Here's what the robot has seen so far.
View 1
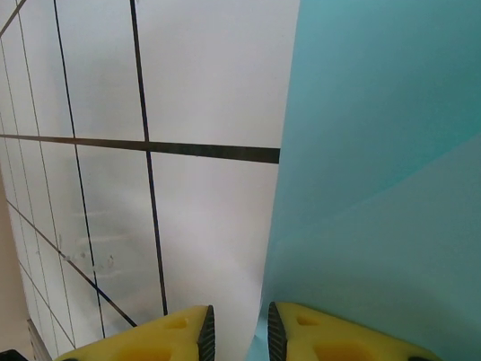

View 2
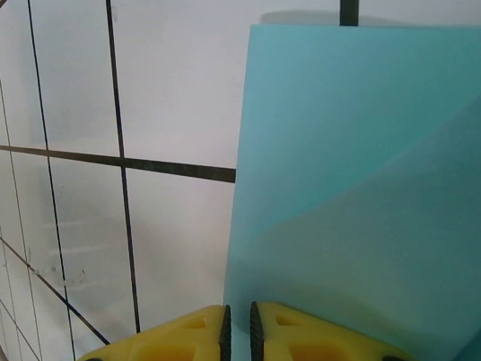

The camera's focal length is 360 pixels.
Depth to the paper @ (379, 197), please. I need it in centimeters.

6.8

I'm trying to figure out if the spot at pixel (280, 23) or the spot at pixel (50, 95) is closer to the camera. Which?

spot at pixel (280, 23)

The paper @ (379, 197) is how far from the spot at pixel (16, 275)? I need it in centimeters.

38.3

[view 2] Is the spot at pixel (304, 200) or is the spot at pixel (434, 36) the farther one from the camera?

spot at pixel (304, 200)

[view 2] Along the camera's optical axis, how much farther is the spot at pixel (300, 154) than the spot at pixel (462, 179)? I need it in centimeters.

2.2

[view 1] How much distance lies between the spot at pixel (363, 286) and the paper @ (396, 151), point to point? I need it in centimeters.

2.9

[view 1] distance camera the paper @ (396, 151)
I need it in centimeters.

6.5

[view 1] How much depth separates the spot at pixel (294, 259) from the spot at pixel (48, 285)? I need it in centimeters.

29.8

